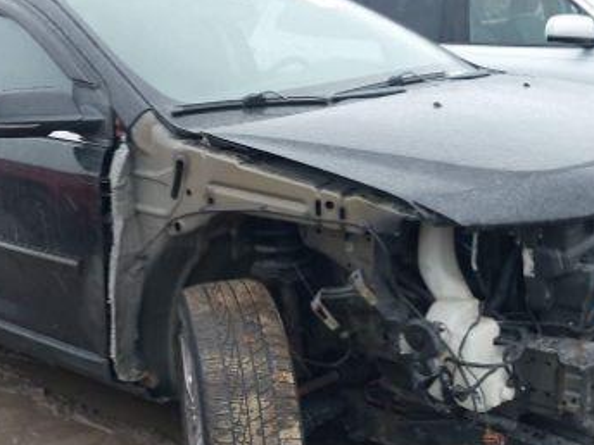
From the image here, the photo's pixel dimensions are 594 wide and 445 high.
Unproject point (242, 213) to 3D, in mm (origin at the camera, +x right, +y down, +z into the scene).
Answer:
(-155, -26, 2684)

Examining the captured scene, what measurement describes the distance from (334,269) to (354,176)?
21.1 inches

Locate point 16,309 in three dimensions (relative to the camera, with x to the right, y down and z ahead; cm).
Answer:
(-106, 33, 351)

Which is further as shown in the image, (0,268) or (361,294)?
(0,268)

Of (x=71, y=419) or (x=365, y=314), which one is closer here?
(x=365, y=314)

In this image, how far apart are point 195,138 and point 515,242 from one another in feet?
3.20

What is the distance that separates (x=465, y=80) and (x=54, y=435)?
212cm

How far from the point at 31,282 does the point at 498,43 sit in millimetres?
4014

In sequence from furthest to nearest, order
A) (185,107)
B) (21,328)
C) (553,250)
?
(21,328)
(185,107)
(553,250)

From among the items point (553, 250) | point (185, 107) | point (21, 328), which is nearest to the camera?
point (553, 250)

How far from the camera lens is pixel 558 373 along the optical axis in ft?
7.61

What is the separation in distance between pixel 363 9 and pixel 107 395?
2020 mm

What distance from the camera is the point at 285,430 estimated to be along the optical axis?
8.72 feet

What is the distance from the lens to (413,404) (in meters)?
2.80

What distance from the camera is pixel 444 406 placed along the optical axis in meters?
2.49

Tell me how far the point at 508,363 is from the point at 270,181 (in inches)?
30.4

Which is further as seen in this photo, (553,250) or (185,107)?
(185,107)

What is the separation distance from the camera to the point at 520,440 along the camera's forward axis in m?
2.50

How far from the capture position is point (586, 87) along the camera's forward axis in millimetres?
3511

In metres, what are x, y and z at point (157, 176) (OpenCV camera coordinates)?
(-0.42, -0.14, 2.86)

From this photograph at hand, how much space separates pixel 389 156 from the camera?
250cm

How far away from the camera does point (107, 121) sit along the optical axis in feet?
9.76

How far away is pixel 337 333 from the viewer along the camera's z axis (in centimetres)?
278
